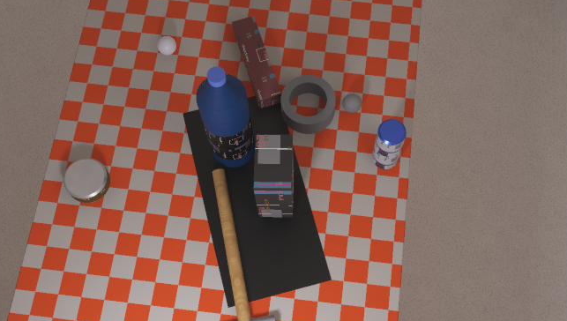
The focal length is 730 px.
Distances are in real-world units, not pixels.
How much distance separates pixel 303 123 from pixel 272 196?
20.4 cm

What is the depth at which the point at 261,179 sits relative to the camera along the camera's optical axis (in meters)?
1.28

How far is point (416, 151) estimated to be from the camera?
7.196ft

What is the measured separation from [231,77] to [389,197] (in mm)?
412

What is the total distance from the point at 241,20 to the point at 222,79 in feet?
1.29

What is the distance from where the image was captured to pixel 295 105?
1.52 m

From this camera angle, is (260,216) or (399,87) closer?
(260,216)

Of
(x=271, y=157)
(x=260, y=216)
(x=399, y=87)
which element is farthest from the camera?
(x=399, y=87)

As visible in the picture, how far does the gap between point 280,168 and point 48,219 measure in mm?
496

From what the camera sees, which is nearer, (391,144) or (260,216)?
(391,144)

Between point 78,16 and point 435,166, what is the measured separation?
4.066ft

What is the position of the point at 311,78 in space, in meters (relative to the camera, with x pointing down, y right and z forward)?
(-0.166, 0.058, 1.487)

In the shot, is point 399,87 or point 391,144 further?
point 399,87

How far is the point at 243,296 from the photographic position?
4.439 ft

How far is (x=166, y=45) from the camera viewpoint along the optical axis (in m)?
1.54

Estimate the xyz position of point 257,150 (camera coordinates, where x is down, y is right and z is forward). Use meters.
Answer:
(-0.018, -0.047, 1.298)

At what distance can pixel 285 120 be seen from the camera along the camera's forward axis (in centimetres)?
149.7

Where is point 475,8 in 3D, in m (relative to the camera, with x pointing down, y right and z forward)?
(-0.496, 0.627, 2.370)

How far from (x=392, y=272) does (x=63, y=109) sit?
2.470 feet

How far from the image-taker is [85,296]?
4.550 feet

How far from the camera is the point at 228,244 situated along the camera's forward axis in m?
1.39

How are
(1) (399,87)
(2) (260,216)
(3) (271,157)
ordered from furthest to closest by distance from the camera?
(1) (399,87), (2) (260,216), (3) (271,157)

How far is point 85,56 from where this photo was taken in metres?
1.58
